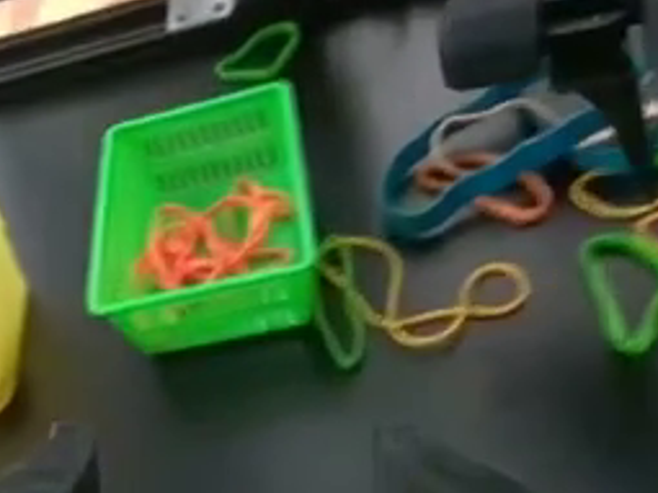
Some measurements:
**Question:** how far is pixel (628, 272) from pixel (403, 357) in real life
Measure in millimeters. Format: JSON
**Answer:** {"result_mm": 112}

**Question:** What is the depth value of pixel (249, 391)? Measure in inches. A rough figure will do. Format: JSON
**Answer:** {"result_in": 16}

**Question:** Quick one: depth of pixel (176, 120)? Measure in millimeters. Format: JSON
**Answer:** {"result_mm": 499}

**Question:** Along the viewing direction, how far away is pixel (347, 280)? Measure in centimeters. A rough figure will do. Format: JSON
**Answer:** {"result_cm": 45}

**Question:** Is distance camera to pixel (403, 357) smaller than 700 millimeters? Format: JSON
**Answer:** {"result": true}

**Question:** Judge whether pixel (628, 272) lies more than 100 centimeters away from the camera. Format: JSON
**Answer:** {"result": false}

